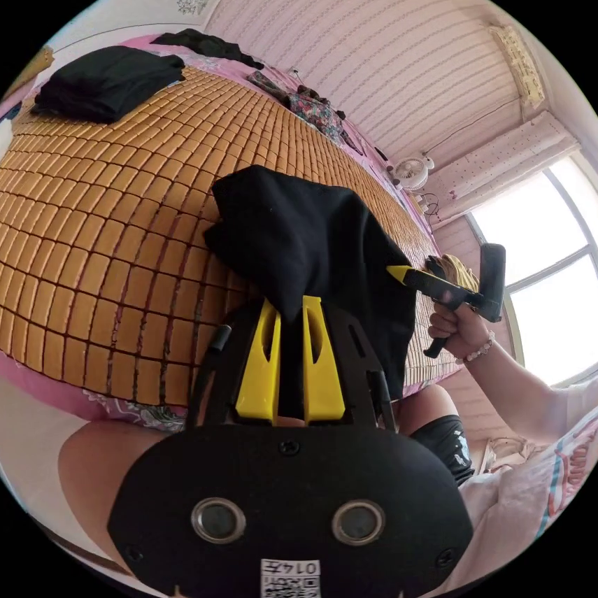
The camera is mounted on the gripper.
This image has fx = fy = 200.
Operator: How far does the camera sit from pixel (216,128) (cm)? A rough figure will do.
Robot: 26 cm.
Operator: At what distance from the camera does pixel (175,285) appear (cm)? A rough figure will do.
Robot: 16 cm.
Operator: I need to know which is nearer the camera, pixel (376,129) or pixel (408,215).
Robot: Pixel (408,215).
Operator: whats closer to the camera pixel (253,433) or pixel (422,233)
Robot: Pixel (253,433).
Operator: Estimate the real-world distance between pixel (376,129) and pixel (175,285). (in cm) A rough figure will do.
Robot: 214 cm.
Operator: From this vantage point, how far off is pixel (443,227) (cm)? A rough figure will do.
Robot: 167 cm.
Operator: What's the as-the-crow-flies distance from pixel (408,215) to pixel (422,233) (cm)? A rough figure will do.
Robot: 18 cm.
